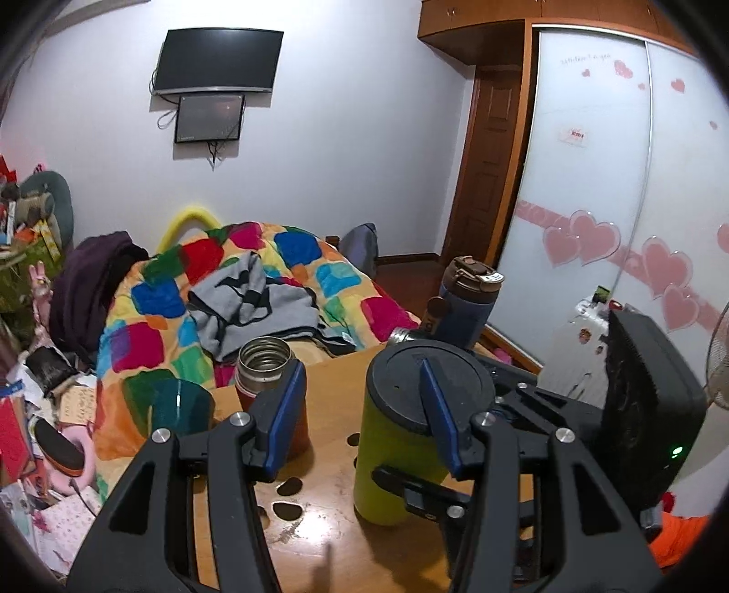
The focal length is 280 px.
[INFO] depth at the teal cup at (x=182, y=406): 21.2 cm.
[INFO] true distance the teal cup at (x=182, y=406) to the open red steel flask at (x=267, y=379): 11.2 cm.
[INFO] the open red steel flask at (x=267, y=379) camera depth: 19.5 cm.
